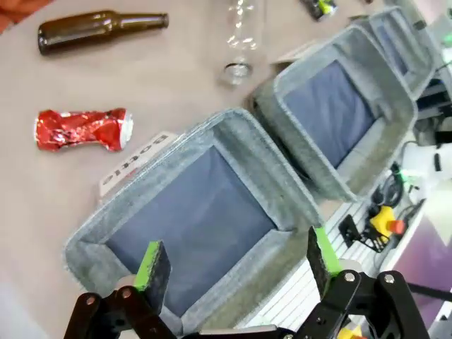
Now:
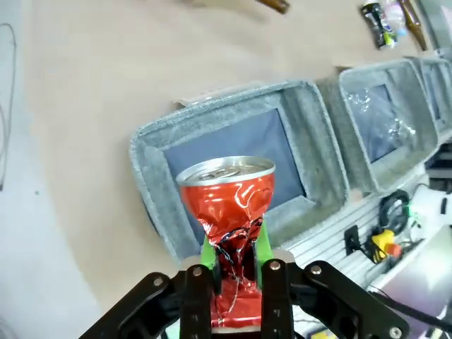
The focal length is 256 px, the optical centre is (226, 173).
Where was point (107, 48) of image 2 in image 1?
[15, 149]
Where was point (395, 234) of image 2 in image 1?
[394, 206]
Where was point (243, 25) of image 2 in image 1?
[146, 60]
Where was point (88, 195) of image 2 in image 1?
[57, 303]
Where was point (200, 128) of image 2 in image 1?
[134, 204]
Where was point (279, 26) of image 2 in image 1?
[190, 43]
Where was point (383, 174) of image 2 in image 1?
[360, 169]
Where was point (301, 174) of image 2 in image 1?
[266, 206]
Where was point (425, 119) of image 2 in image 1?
[392, 86]
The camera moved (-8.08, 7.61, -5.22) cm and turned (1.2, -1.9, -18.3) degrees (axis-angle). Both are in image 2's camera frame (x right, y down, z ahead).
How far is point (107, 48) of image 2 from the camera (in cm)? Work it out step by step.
Same point in image 1: (15, 149)
Lens distortion: too large to triangulate
Estimated depth ≈ 33.6 cm
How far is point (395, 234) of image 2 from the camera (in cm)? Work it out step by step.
Same point in image 1: (394, 206)
Lens distortion: too large to triangulate
Estimated depth ≈ 72.4 cm
